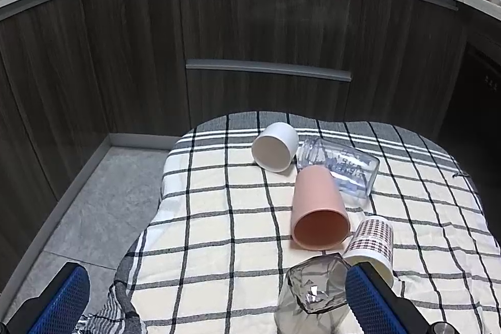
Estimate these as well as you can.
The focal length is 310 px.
- Looking from the white cup seen at (275, 146) in the image, is the pink cup seen at (321, 225) up or down?
- Down
- Is the white cup seen at (275, 146) too wide for the jaws at an opening of 4.9 centimetres?
- Yes
